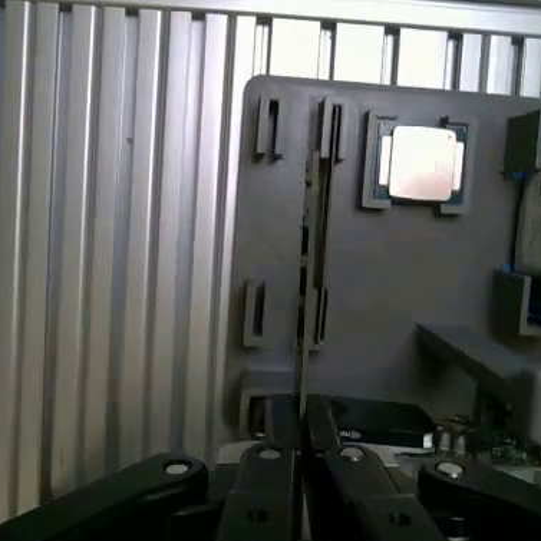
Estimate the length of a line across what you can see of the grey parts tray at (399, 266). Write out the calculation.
True size ≈ 17.0 cm
Edge pixels: (234, 236), (509, 259)
Size in the image = √((509 − 234)² + (259 − 236)²) = 276 px
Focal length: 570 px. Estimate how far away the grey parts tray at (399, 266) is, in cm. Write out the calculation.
Depth = focal length × true size / size in the image = 570 × 17.0 / 276 = 35.1 cm
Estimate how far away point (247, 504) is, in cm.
8.8
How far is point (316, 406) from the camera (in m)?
0.142
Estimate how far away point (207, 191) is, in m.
0.347
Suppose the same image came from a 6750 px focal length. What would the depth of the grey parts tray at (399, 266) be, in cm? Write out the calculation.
Depth = focal length × true size / size in the image = 6750 × 17.0 / 276 = 415.8 cm
